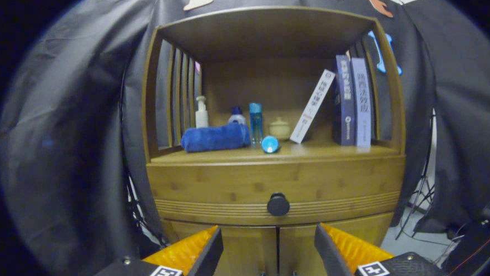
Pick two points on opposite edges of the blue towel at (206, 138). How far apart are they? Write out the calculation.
Physical size ≈ 17.8 cm
Edge pixels: (180, 142), (249, 133)
Apparent size = √((249 - 180)² + (142 - 133)²) = 70 px
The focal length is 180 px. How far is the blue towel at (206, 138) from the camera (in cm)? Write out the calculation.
Depth = focal length × physical size / apparent size = 180 × 17.8 / 70 = 45.8 cm
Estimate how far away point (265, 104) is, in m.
0.66
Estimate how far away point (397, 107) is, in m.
0.31
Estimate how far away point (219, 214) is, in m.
0.35
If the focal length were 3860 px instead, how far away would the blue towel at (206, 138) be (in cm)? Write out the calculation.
Depth = focal length × physical size / apparent size = 3860 × 17.8 / 70 = 981.5 cm
